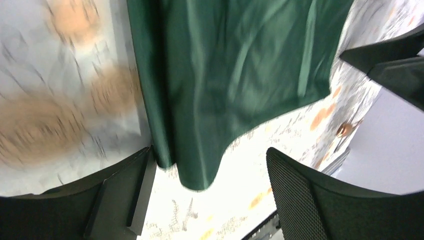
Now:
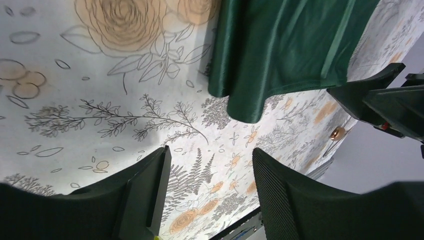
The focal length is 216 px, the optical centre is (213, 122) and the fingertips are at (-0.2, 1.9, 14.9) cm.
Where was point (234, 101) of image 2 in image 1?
[180, 173]
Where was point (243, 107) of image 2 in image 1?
[190, 179]
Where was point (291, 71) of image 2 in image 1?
[256, 106]
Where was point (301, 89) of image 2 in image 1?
[274, 116]
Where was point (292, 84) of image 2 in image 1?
[261, 117]
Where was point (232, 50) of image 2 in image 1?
[166, 127]
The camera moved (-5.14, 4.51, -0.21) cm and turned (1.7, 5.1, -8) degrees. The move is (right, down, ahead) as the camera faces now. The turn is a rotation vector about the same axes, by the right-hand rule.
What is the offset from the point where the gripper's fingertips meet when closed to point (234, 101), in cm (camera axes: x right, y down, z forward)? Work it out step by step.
Match in image 1: (180, 173)
Lens distortion: small
Without the rotation = (180, 173) rotated by (-1.7, -5.1, 8) degrees = (152, 174)
Shift in x = 152 − 234 = -82 px
Pixels from centre = 152 − 213 = -61 px
Depth = (focal length × move right − pixels from centre × move ahead) ÷ shift = (216 × (-5.14) − (-61) × (-0.21)) ÷ (-82) = (-1110.24 − 12.81) ÷ (-82) = -1123.05 ÷ (-82) = 13.7 cm
Right of the camera = (x − centre x) × depth ÷ focal length = (234 − 213) × 13.7 ÷ 216 = 1.3 cm
Down from the camera = (y − centre y) × depth ÷ focal length = (101 − 122) × 13.7 ÷ 216 = -1.3 cm
From the fingertips = (right, down, depth) − fingertips = (1.3, -1.3, 13.7) − (-0.2, 1.9, 14.9) = (1.5, -3.2, -1.2) cm
Between the fingers? no
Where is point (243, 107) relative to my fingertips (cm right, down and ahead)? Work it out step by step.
Match in image 1: (190, 179)
Lens distortion: small
Without the rotation = (190, 179) rotated by (-1.7, -5.1, 8) degrees = (162, 182)
Shift in x = 162 − 243 = -81 px
Pixels from centre = 162 − 213 = -51 px
Depth = (focal length × move right − pixels from centre × move ahead) ÷ shift = (216 × (-5.14) − (-51) × (-0.21)) ÷ (-81) = (-1110.24 − 10.71) ÷ (-81) = -1120.95 ÷ (-81) = 13.8 cm
Right of the camera = (x − centre x) × depth ÷ focal length = (243 − 213) × 13.8 ÷ 216 = 1.9 cm
Down from the camera = (y − centre y) × depth ÷ focal length = (107 − 122) × 13.8 ÷ 216 = -1.0 cm
From the fingertips = (right, down, depth) − fingertips = (1.9, -1.0, 13.8) − (-0.2, 1.9, 14.9) = (2.1, -2.9, -1.1) cm
Between the fingers? no
